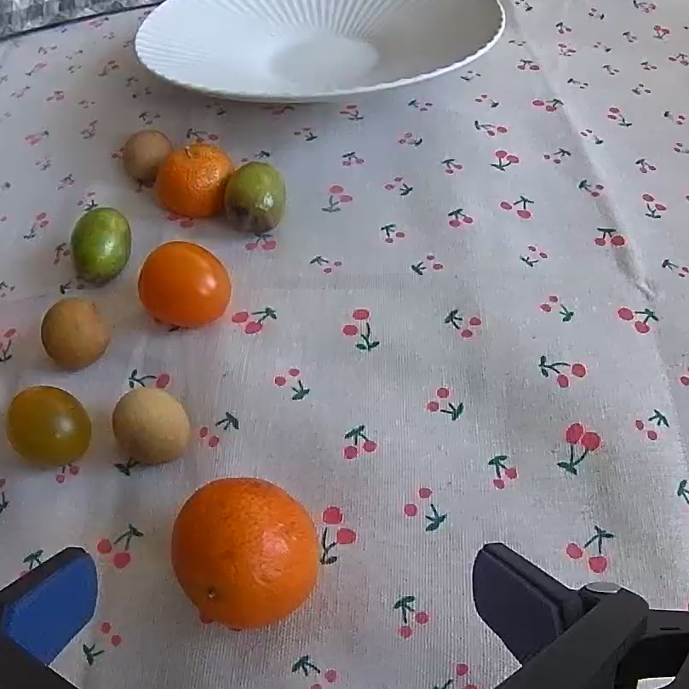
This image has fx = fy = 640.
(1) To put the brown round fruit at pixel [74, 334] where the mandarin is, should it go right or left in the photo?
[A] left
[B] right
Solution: B
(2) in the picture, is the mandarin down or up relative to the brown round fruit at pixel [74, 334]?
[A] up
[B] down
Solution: A
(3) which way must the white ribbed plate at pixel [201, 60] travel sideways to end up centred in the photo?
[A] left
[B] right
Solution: B
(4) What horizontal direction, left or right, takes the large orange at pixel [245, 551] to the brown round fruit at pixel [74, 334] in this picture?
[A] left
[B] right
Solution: A
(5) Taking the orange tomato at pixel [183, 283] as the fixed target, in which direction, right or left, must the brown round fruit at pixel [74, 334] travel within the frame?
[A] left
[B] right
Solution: B
